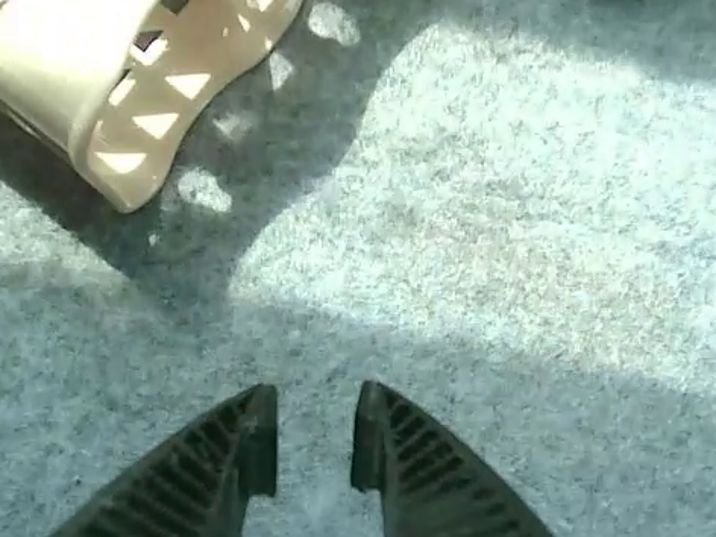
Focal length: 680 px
the basket near (84, 21) depth (from camera): 6.2 in
range to point (381, 137): 8.5 in
camera-to-point (518, 270) distance: 8.6 in
the basket near (84, 21) ↔ point (518, 270) distance: 5.5 in
greater camera distance (point (577, 401), point (99, 530)): point (577, 401)
d(point (99, 530), point (577, 401)): 6.4 in
